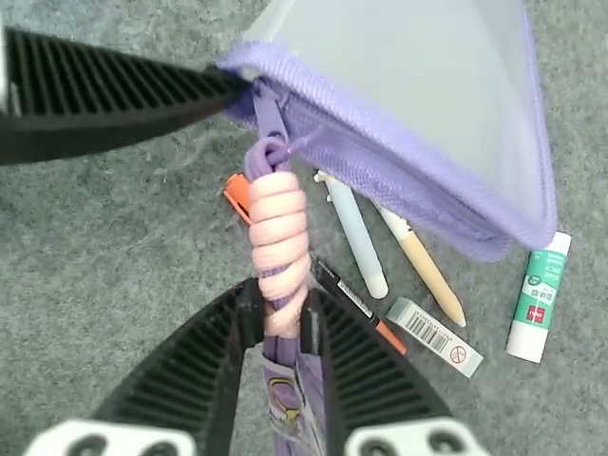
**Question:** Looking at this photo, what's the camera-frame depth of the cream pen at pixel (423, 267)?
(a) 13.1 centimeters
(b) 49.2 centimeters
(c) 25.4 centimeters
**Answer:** c

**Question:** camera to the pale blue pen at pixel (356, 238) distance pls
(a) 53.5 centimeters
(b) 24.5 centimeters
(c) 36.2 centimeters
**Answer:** b

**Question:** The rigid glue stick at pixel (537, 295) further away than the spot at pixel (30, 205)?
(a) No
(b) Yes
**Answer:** b

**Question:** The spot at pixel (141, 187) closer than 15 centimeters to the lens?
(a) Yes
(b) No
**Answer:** b

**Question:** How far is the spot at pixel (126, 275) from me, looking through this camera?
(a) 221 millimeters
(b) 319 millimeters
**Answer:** a

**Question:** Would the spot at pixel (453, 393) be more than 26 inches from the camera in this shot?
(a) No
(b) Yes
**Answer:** a

